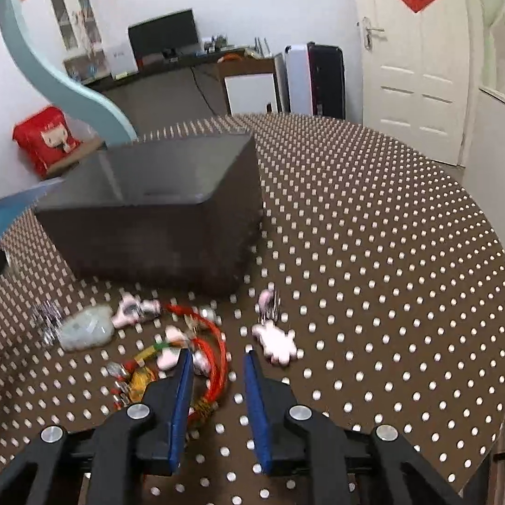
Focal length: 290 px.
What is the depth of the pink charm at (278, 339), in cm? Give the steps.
True size ≈ 1.7 cm
Edges: (263, 349), (289, 334)
Apparent size = √((289 - 263)² + (349 - 334)²) = 30 px
Depth = focal length × true size / apparent size = 290 × 1.7 / 30 = 16.4 cm
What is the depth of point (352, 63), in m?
1.340
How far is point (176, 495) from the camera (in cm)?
11.2
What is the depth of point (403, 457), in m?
0.053
